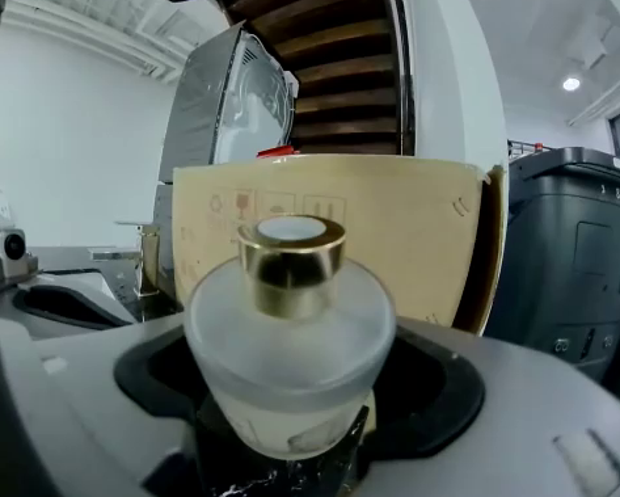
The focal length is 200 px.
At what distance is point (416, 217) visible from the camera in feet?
0.602

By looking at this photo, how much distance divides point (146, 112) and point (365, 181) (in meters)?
2.768

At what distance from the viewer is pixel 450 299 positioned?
190 millimetres

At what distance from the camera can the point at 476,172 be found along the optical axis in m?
0.152

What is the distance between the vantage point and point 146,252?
355 millimetres

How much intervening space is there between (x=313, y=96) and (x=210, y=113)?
1299mm

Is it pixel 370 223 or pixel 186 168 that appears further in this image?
pixel 186 168

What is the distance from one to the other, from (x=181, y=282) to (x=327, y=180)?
374mm

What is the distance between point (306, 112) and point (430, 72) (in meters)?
1.277

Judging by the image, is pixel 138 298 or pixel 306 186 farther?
pixel 138 298

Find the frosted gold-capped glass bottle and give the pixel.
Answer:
(290, 338)

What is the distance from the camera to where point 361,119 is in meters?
1.582

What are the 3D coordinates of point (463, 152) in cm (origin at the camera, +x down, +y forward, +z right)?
(-18.1, 31.8, 31.7)

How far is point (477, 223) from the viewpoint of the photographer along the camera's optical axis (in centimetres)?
16.7

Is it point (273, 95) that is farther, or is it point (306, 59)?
point (306, 59)

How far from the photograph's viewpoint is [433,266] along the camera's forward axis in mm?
189

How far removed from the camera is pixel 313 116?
1.660m

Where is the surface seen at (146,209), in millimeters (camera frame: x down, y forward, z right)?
(-411, 1886, -1959)
